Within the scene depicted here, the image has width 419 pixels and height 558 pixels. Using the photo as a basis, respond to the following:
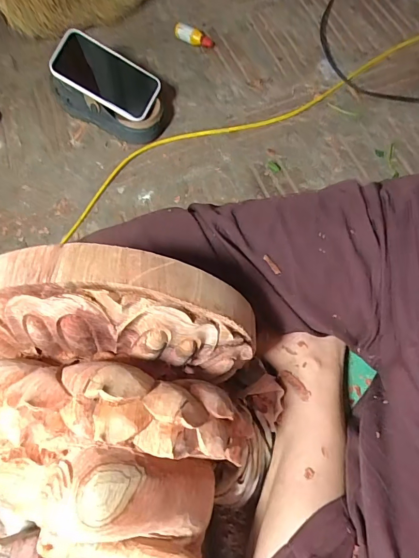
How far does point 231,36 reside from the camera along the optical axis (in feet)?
2.26

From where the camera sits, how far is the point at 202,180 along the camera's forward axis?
57.9cm

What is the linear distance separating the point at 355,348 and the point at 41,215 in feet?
1.58

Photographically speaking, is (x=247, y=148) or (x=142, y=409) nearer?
(x=142, y=409)

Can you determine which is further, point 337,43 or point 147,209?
point 337,43

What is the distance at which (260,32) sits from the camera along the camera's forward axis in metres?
0.67

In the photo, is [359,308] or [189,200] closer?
[359,308]

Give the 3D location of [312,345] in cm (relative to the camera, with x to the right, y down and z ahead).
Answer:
(11.2, 7.3, 41.4)

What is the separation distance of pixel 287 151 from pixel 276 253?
29.0 centimetres

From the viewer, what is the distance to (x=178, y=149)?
0.61 meters

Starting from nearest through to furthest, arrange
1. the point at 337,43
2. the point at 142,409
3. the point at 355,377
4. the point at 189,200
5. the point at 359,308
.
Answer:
the point at 142,409 < the point at 359,308 < the point at 355,377 < the point at 189,200 < the point at 337,43

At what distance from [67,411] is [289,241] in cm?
24.7

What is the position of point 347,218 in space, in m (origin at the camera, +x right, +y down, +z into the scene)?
(0.137, -0.060, 0.376)

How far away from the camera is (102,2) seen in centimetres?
72.2

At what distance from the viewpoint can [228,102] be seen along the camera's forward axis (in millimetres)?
632

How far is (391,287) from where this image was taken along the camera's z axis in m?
0.34

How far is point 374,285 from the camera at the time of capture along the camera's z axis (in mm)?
360

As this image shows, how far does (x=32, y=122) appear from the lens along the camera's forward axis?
0.66 metres

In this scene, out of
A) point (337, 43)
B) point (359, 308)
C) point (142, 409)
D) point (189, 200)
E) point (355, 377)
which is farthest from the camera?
point (337, 43)

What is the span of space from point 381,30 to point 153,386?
0.75 m

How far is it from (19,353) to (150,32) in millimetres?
706

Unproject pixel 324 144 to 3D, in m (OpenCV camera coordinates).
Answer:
(0.180, -0.210, 0.593)

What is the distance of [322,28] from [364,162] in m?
0.29
